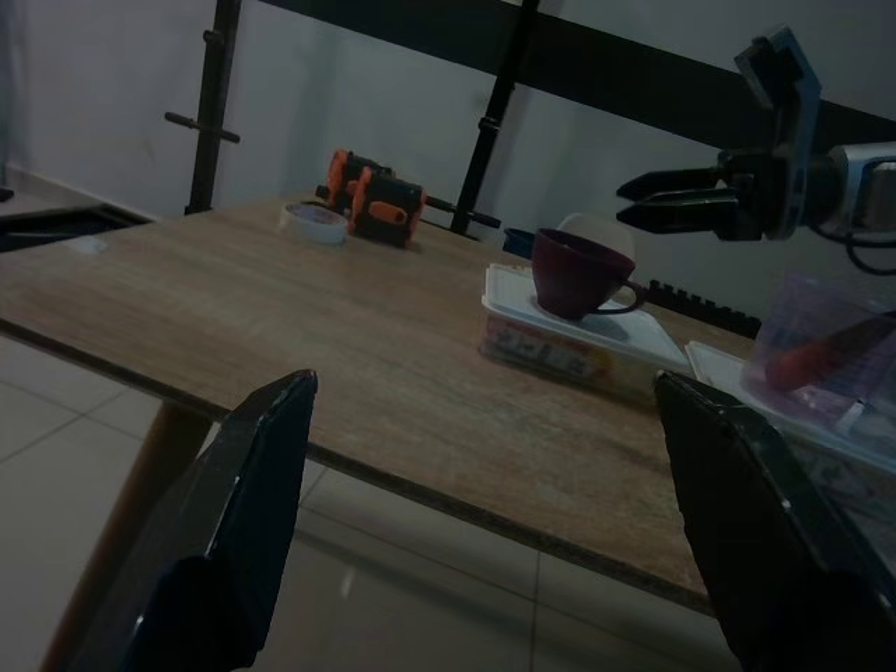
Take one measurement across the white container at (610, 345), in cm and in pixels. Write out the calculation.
Physical size ≈ 19.0 cm
Edge pixels: (483, 304), (690, 371)
Size in pixels = √((690 − 483)² + (371 − 304)²) = 218 px
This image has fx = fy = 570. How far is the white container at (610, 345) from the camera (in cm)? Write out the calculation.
Distance = focal length × physical size / size in pixels = 570 × 19.0 / 218 = 49.7 cm
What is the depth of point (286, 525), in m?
0.087
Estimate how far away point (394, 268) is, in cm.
64.2
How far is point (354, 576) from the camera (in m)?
1.036
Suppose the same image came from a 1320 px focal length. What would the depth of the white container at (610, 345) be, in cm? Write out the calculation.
Distance = focal length × physical size / size in pixels = 1320 × 19.0 / 218 = 115.0 cm
